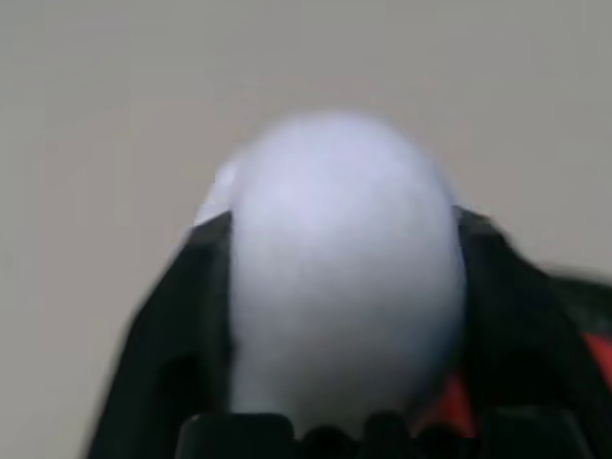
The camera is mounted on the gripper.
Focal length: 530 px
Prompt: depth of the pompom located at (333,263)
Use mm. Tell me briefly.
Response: From the lens, the pompom located at (333,263) is about 110mm away.

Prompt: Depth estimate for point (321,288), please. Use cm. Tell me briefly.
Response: The camera is separated from point (321,288) by 11cm.

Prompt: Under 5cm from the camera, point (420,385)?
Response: no

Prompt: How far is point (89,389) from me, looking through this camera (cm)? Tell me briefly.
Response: Point (89,389) lies at roughly 17cm from the camera.

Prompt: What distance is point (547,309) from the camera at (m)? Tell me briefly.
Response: In this image, the depth of point (547,309) is roughly 0.09m.

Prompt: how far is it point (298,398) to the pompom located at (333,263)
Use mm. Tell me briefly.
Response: The Euclidean distance from point (298,398) to the pompom located at (333,263) measures 29mm.

